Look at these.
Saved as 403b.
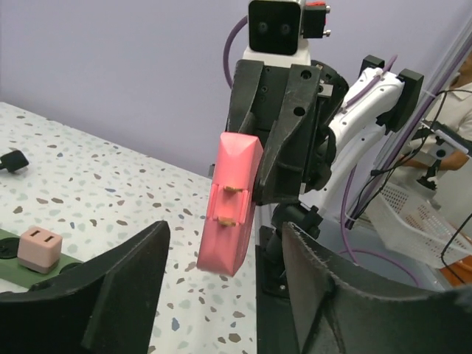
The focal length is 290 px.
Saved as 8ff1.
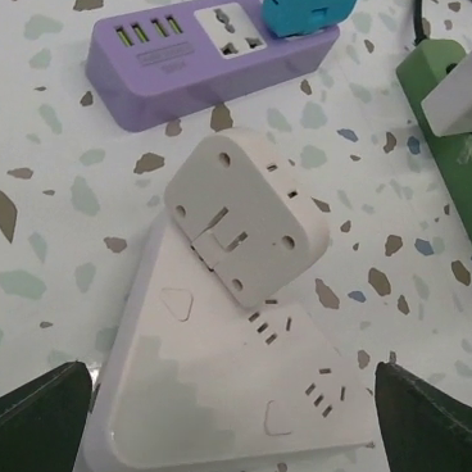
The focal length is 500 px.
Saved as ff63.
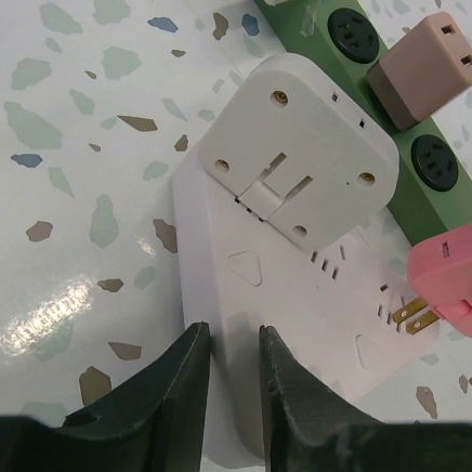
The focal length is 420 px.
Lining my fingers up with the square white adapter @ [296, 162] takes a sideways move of two centimetres right.
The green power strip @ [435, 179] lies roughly sixteen centimetres from the fingertips.
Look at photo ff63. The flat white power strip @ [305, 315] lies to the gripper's right.
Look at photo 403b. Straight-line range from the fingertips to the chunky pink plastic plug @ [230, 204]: three centimetres.
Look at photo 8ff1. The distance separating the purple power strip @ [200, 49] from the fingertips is twenty centimetres.
